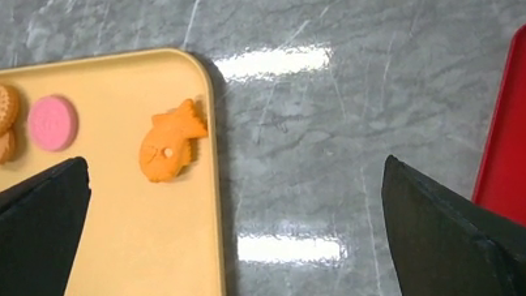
Would 'it's to the right of the pink round' be a correct hint for locating the fish cookie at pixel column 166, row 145 in this photo?

yes

If air were blown at the fish cookie from the photo's middle outward, which way would the fish cookie be pushed, right or left?

left

Shifting the gripper to the camera's left: is that moving closer to the pink round?

yes

Suppose the yellow tray at pixel column 145, row 291 moved straight down the image without any sideways drift. Would it end up in the right half of the frame?

no

